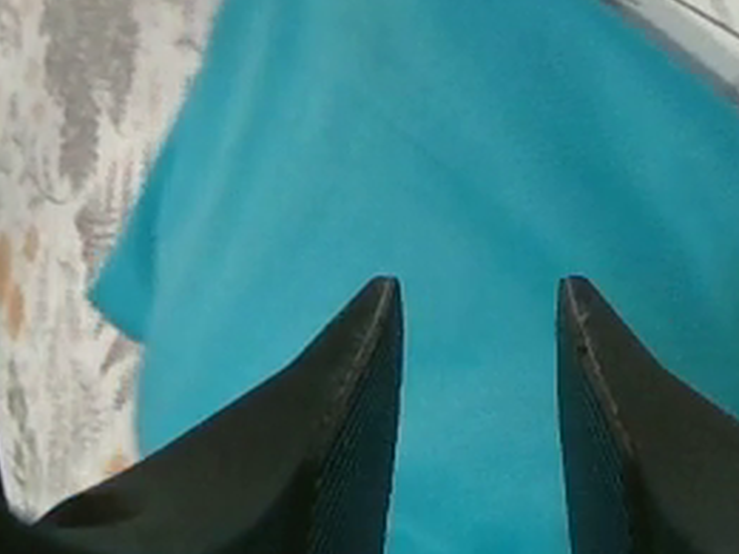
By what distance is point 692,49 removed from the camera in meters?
0.206

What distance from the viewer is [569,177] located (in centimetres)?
20.7

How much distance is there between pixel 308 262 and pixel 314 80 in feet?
0.150

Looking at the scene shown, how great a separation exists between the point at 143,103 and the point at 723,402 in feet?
1.078

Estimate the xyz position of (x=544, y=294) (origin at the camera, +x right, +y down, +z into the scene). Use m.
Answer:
(0.033, 0.003, 0.207)

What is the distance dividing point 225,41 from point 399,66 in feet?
0.321

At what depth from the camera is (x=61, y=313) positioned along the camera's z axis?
0.522 meters

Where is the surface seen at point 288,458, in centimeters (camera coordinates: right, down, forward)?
(-0.6, 1.4, 8.8)

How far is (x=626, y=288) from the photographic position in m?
0.191

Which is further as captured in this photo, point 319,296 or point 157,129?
point 157,129

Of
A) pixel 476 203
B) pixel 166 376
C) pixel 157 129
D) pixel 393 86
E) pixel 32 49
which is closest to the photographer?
pixel 476 203

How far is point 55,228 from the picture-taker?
0.539 meters

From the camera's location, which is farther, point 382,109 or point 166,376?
point 166,376

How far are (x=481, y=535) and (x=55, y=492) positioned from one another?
13.42 inches

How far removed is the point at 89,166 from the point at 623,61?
1.134 feet

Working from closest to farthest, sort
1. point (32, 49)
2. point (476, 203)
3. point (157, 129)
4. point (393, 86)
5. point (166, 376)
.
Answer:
point (476, 203)
point (393, 86)
point (166, 376)
point (157, 129)
point (32, 49)

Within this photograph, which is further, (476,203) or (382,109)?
(382,109)

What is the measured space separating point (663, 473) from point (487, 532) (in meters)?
0.137

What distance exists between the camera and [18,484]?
56.2 centimetres

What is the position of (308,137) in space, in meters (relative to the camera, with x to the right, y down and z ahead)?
(-0.015, -0.035, 0.279)

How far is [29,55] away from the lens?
598 millimetres

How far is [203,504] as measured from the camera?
0.078 metres

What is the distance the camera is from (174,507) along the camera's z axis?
7.7 cm
